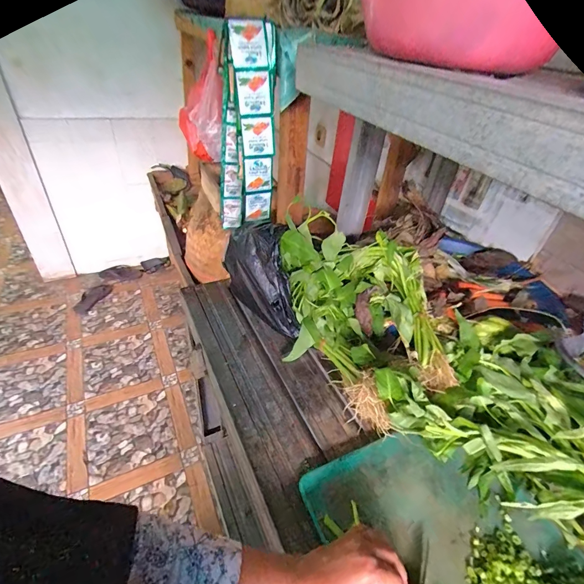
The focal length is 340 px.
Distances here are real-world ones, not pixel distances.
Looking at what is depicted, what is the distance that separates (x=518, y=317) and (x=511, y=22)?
22.62 inches

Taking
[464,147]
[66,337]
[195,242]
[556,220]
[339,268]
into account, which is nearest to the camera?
[464,147]

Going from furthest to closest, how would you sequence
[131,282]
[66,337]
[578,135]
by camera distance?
[131,282], [66,337], [578,135]

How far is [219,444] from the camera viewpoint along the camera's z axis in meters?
1.172

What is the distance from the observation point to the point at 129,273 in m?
2.146

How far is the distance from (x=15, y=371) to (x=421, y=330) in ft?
5.913

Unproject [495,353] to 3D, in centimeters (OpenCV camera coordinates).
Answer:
(37.5, 11.3, 62.6)

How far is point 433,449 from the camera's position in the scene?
51.9 centimetres

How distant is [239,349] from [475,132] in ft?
1.620

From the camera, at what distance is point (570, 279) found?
832 millimetres

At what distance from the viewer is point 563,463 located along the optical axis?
1.490 ft

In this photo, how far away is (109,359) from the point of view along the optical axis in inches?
66.28

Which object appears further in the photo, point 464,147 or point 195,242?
point 195,242

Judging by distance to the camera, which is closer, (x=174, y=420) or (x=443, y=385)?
(x=443, y=385)

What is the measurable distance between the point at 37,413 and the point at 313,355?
4.695ft

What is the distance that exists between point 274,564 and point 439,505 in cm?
24.0

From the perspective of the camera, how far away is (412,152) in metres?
1.009

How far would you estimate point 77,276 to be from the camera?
2066 mm

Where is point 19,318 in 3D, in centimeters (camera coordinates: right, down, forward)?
(-145.7, 14.4, 182.3)

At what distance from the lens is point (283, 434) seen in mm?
529

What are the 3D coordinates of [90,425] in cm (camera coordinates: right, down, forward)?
(-84.8, 56.1, 143.4)

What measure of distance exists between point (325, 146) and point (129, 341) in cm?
136.9

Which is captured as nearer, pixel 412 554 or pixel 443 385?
pixel 412 554
